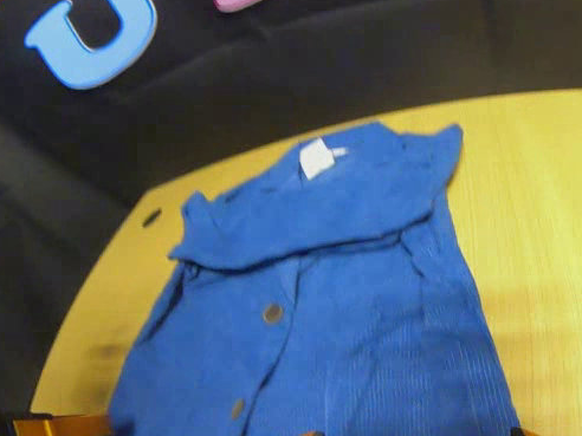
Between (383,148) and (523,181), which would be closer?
(523,181)

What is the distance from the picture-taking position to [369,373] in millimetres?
245

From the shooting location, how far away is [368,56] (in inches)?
22.15

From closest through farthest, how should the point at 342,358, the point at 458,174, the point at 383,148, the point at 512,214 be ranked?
the point at 342,358 < the point at 512,214 < the point at 458,174 < the point at 383,148

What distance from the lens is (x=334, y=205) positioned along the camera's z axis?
47.5 cm

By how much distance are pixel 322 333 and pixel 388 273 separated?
0.281ft

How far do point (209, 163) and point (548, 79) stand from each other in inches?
27.31

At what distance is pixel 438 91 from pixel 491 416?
571 millimetres

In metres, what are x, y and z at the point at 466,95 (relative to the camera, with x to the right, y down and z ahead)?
(0.273, -0.251, 0.565)

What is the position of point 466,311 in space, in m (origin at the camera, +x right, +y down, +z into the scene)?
(0.130, 0.078, 0.252)

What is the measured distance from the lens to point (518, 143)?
16.66 inches

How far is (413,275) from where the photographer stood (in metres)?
0.310

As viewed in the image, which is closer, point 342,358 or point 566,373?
point 566,373

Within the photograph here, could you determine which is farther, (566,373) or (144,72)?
(144,72)

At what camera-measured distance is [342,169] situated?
0.561 m

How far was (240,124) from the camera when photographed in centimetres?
73.9

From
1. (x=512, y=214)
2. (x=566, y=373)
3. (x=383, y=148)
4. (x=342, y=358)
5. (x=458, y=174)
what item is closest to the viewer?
(x=566, y=373)

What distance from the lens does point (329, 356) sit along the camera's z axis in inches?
10.88

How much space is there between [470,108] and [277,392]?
1.795 feet

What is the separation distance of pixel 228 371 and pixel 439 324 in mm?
190

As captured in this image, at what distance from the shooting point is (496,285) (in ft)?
0.887

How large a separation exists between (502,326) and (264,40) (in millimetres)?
597

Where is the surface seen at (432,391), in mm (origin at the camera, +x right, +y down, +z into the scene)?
(89, 130, 211)
